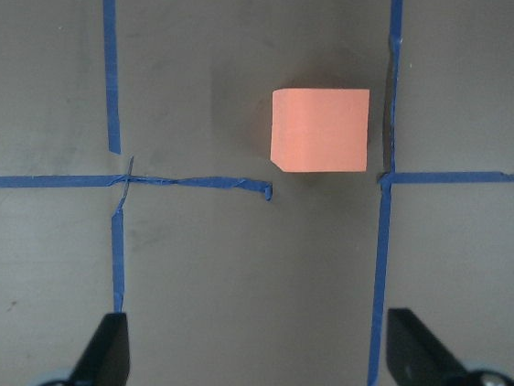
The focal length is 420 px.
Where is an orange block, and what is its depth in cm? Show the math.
Pixel: (319, 124)
Endpoints: (320, 89), (320, 171)
Apparent span = 171 − 89 = 82 px
True span ≈ 5.9 cm
Distance from the camera = focal length × true span / apparent span = 420 × 5.9 / 82 = 30.2 cm
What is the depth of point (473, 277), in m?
0.396
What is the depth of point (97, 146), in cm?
35.8
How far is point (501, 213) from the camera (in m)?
0.388
